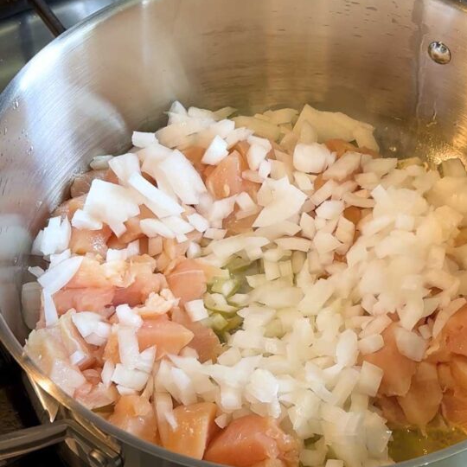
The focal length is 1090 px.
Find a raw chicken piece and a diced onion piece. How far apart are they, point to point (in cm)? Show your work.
Raw chicken piece: pixel (253, 444), depth ≈ 42.0 cm
Diced onion piece: pixel (111, 204), depth ≈ 49.7 cm
Difference in the image plane ≈ 11.7 cm
Depth difference = 49.7 - 42.0 = 7.7 cm
Distance = sqrt(difference in the image plane^2 + depth difference^2) = sqrt(11.7^2 + 7.7^2) = 14.0 cm
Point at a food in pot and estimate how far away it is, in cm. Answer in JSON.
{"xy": [279, 293], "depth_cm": 49.2}
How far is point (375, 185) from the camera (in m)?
0.527
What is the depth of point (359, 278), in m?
0.495
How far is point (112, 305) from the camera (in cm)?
47.7
